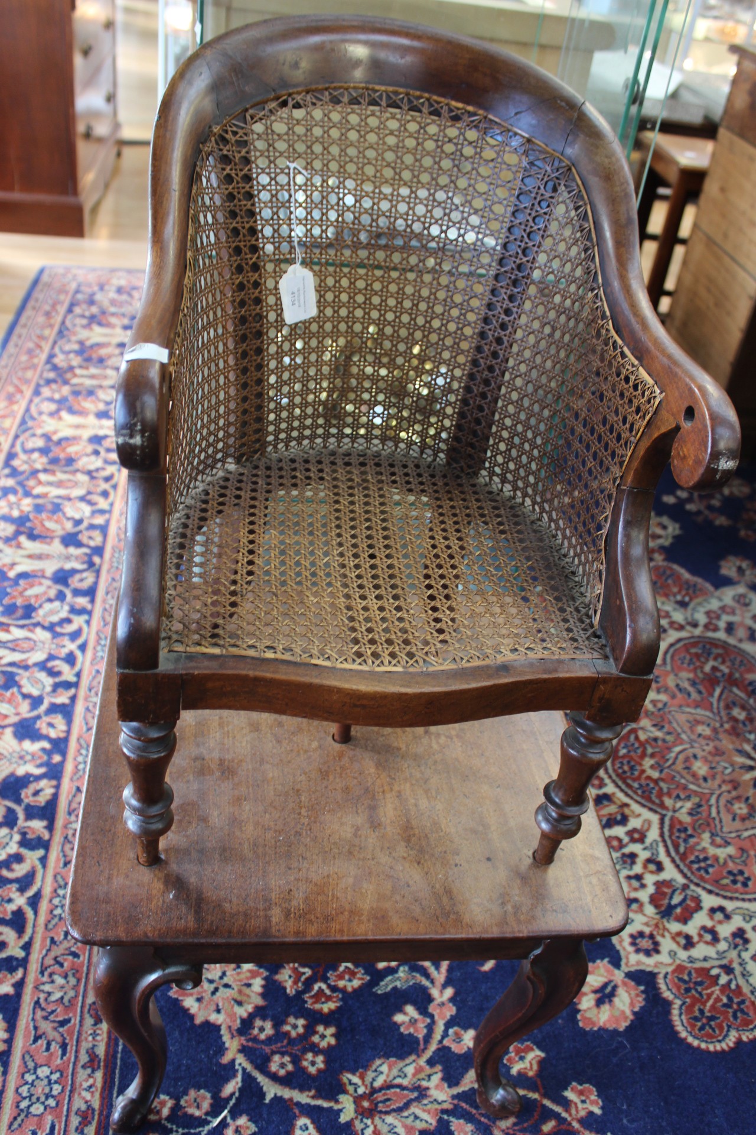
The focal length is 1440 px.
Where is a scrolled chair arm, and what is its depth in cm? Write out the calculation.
Pixel: (638, 314)
Edges: (577, 113), (716, 485)
Apparent size = sqrt((716 - 577)**2 + (485 - 113)**2) = 397 px
Physical size ~ 25.0 cm
Distance from the camera = focal length * physical size / apparent size = 1440 * 25.0 / 397 = 90.7 cm
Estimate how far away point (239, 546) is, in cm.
94.7
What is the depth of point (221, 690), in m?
0.850
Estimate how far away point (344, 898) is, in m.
0.897
